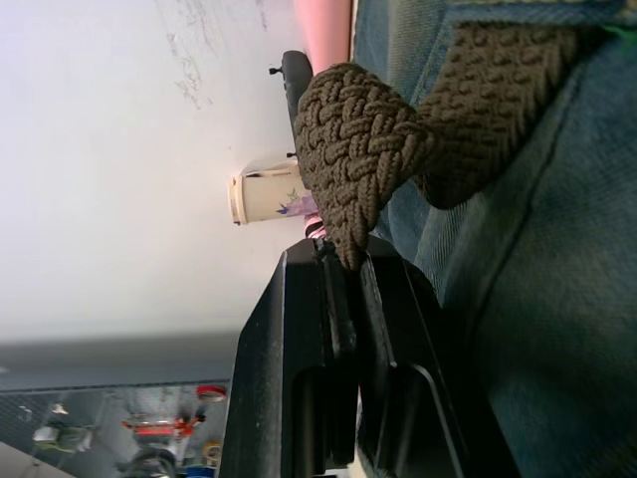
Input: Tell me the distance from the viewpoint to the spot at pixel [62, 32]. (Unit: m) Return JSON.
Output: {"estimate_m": 0.548}
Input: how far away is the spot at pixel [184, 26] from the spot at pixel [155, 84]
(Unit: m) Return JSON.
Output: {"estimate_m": 0.104}
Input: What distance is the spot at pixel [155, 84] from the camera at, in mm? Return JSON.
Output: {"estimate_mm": 600}
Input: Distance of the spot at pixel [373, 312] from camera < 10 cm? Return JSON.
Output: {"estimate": true}
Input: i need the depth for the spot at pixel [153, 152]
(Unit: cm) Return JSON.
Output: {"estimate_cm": 69.0}
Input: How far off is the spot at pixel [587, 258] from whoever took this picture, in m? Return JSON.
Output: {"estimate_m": 0.063}
